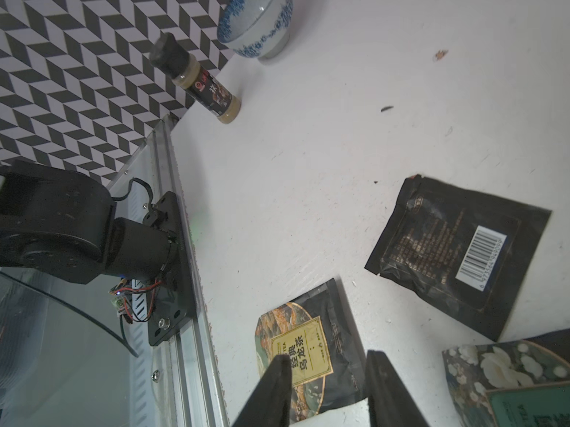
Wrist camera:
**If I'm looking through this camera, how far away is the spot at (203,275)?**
28.3 cm.

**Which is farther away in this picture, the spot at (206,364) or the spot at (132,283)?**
Probably the spot at (132,283).

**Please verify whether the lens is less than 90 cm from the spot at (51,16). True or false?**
True

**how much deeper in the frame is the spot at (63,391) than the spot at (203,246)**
Around 7.1 cm deeper.

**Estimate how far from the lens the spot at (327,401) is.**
It's about 16.0 cm away.

